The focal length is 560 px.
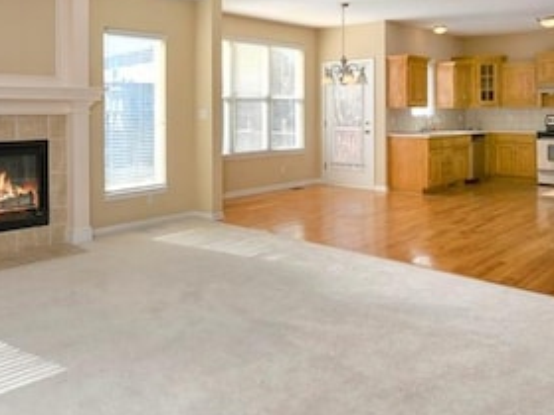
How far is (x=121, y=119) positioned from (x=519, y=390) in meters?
4.38

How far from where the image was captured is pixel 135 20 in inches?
231

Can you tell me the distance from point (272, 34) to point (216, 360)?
22.3ft

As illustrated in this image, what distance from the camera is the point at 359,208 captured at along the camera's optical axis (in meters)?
7.97

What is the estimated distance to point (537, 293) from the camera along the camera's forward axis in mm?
4619

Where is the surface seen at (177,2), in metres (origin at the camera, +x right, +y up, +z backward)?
(-1.19, 2.45, -6.37)

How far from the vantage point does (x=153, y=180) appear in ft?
21.2

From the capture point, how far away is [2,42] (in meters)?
4.60

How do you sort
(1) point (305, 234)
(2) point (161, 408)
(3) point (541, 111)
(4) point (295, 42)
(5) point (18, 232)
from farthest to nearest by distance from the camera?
(3) point (541, 111), (4) point (295, 42), (1) point (305, 234), (5) point (18, 232), (2) point (161, 408)

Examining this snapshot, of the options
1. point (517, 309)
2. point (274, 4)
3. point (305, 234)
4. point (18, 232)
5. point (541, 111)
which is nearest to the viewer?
point (517, 309)

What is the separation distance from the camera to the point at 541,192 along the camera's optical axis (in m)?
9.77

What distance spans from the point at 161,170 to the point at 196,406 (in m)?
4.23

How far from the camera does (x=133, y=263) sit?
4820mm

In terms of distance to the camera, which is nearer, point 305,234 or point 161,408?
point 161,408

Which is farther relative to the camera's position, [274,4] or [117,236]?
[274,4]

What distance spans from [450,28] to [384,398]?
898cm

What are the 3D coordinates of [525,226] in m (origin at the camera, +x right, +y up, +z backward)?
(2.62, -0.13, -7.08)

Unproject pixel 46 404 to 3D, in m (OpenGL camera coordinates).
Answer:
(-1.04, -0.88, -2.49)

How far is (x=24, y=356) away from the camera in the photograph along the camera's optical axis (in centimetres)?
293

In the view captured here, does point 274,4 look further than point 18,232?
Yes

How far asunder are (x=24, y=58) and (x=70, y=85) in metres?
0.52

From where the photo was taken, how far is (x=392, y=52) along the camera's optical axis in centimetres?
954

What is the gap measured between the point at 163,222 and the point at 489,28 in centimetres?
734
